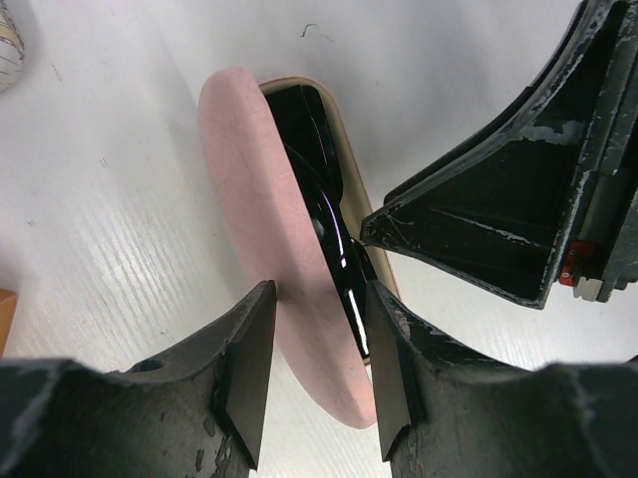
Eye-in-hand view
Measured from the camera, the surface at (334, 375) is 5.9 in away.
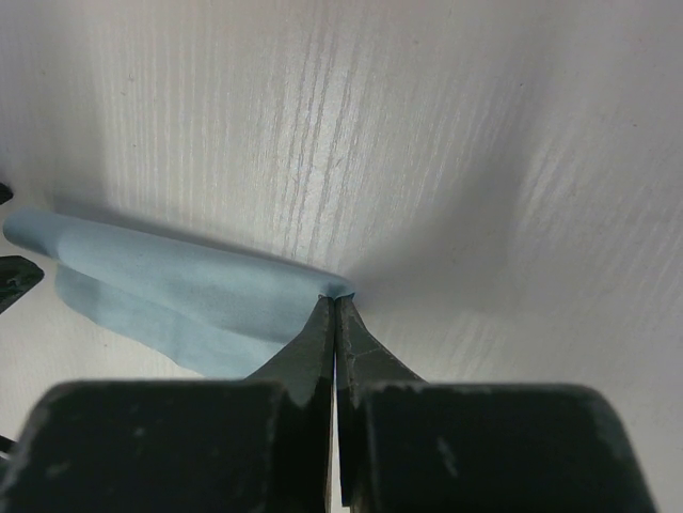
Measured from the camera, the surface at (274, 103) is 5.1 in away.
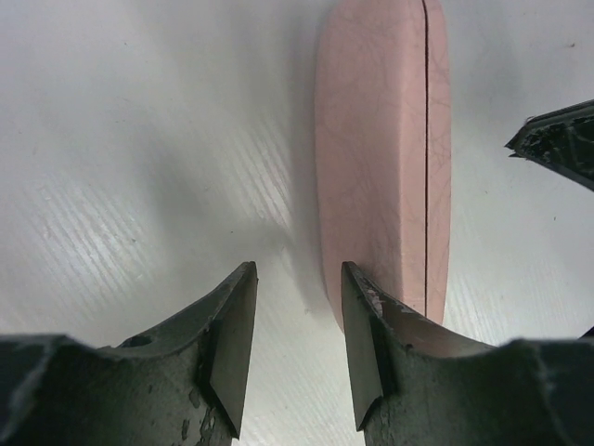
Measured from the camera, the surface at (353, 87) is 5.4 in away.
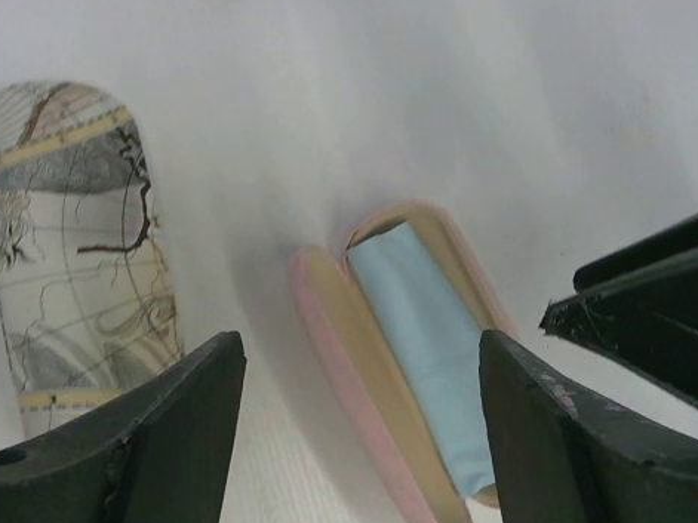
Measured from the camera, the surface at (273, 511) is 10.1 in away.
